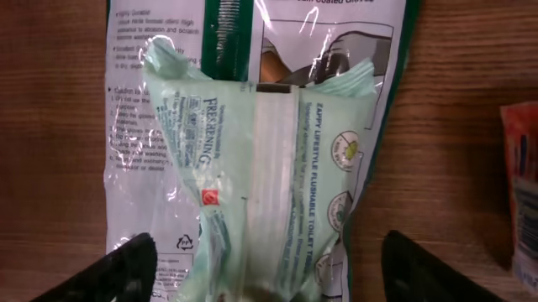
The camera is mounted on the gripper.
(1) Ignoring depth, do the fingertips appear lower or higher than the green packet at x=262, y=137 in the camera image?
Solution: lower
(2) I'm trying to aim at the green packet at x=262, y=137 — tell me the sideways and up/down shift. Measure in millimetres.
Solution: 1 left, 39 up
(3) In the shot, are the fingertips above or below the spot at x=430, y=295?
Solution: above
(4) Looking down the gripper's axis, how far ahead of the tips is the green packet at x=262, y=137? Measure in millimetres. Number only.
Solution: 7
